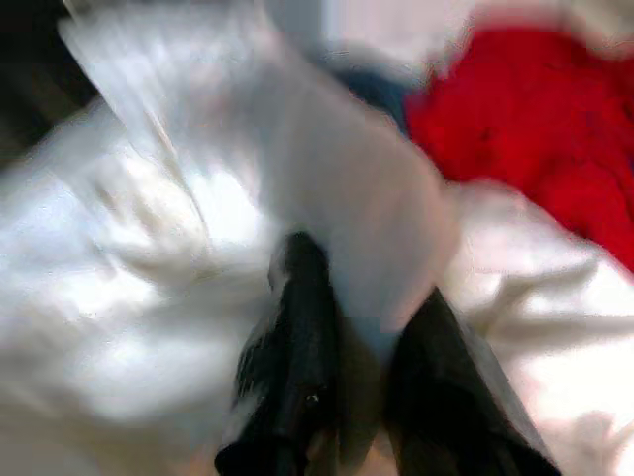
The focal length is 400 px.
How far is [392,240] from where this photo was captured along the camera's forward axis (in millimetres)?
64

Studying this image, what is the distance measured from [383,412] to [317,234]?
3.3 cm

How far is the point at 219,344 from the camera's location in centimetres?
9.2

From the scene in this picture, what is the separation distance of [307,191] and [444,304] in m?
0.039

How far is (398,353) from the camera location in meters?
0.062

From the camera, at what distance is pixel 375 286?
6.3 cm

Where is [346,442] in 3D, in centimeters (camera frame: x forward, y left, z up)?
(6.8, -0.5, -3.6)

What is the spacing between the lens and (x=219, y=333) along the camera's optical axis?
9.4 centimetres

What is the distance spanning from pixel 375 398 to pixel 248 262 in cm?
5.3

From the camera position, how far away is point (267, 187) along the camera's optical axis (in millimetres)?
104

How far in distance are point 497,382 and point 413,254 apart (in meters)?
0.023

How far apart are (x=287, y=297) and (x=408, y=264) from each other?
0.78 inches

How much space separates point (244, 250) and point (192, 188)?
2.4 centimetres

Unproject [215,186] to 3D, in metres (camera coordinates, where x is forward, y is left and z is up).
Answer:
(0.112, 0.028, 0.013)

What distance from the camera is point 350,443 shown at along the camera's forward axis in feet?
0.224

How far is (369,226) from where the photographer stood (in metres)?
0.068

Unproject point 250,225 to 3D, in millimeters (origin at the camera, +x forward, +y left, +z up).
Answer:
(107, 18, 2)

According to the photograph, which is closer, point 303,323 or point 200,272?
point 303,323

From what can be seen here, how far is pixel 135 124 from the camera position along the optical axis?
11.7cm

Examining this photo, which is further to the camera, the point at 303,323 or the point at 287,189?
the point at 287,189
